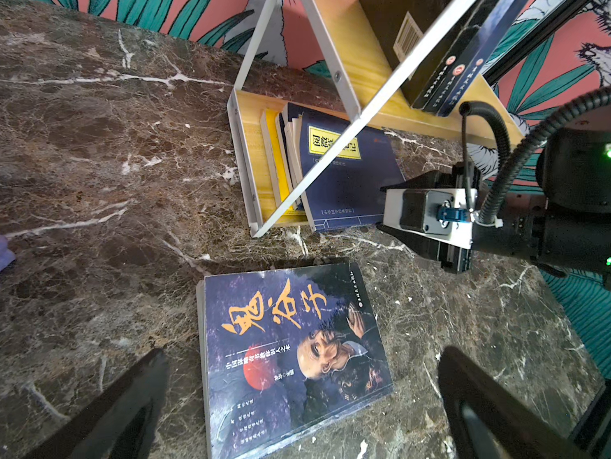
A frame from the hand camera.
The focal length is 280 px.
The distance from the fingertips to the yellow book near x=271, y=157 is 28.1 cm.
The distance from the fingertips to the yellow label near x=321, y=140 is 28.1 cm.
